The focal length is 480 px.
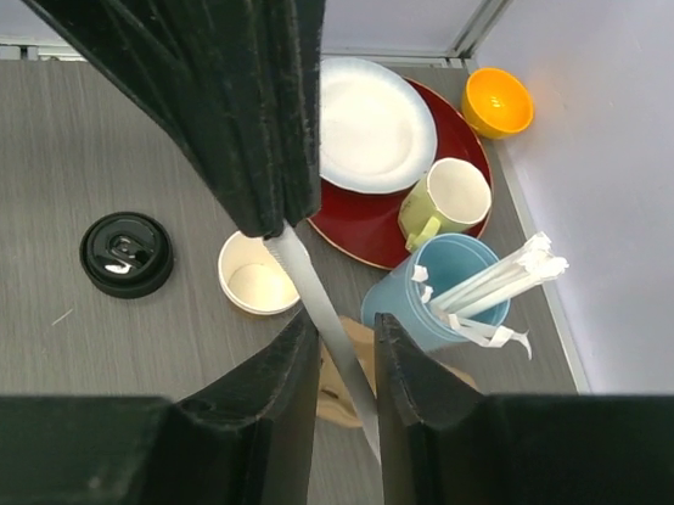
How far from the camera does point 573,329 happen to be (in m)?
0.67

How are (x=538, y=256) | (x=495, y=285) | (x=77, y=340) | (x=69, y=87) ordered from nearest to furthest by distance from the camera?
1. (x=538, y=256)
2. (x=495, y=285)
3. (x=77, y=340)
4. (x=69, y=87)

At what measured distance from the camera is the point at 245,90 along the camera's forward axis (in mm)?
81

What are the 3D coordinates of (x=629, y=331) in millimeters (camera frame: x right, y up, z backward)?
(378, -102, -595)

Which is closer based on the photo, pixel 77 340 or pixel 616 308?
pixel 77 340

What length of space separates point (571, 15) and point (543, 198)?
24.9 centimetres

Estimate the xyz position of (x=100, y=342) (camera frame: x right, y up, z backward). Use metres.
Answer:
(-0.244, -0.093, -0.495)

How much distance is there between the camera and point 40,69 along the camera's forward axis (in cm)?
57.8

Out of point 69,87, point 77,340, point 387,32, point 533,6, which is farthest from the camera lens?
point 387,32

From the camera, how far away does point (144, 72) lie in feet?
0.32

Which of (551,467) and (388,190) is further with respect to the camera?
(388,190)

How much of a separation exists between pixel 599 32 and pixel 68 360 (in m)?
0.72

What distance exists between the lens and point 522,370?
0.62m

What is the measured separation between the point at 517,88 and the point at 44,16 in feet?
2.40

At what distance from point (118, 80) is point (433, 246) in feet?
1.36

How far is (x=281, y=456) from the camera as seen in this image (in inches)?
2.72

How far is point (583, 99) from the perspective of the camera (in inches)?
24.51

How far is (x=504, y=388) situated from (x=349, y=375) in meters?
0.54

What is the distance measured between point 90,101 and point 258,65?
0.59 meters

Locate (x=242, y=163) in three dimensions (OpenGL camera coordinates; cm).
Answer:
(-1.8, 1.7, -9.2)

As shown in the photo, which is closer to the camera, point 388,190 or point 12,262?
point 12,262

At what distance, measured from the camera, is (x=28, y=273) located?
1.637 ft

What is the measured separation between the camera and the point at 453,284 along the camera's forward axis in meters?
0.53
